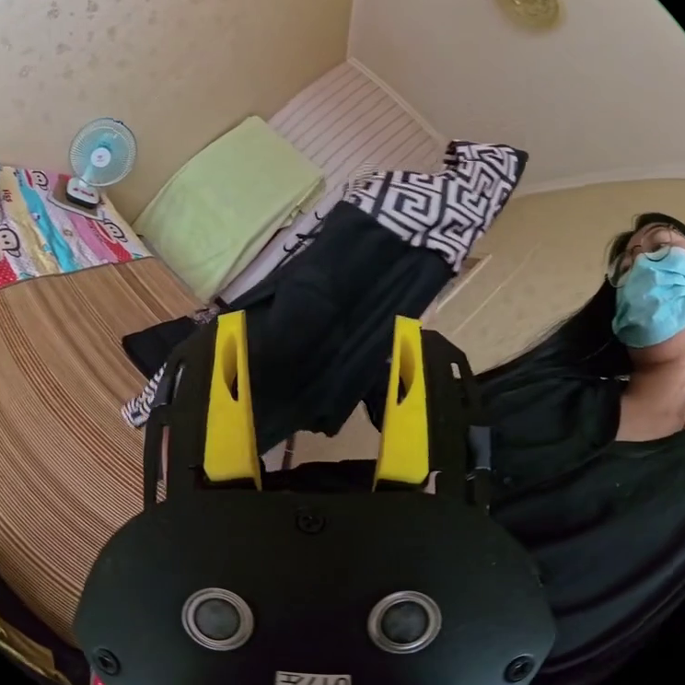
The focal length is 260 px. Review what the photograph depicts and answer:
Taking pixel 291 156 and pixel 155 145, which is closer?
pixel 155 145

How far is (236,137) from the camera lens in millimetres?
1993

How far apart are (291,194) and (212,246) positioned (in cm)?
98.0

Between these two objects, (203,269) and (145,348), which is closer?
(145,348)

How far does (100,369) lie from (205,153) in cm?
247.4

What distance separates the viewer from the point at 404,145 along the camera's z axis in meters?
2.567

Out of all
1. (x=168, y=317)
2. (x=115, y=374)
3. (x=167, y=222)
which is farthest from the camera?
(x=167, y=222)

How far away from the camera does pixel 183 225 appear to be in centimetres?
216.2

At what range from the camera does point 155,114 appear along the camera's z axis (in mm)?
1114

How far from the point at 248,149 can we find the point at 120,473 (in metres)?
2.860

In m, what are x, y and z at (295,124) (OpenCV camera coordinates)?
(-0.517, -2.510, 2.294)

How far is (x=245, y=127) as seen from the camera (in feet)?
6.513

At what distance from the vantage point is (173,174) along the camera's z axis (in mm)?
1906

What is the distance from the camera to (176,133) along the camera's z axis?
146.9cm

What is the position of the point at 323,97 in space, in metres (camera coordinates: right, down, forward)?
(-0.174, -2.905, 2.201)

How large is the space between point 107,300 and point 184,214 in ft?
5.916

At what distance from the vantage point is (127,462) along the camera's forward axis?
56.1cm

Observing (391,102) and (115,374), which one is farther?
(391,102)

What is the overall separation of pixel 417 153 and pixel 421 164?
153mm

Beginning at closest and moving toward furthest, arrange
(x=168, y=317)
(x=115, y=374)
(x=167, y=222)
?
(x=115, y=374) → (x=168, y=317) → (x=167, y=222)

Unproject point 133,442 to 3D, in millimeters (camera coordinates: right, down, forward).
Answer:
(-651, 336, 624)

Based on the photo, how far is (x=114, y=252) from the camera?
102.7 centimetres

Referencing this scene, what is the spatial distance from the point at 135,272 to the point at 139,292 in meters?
0.169
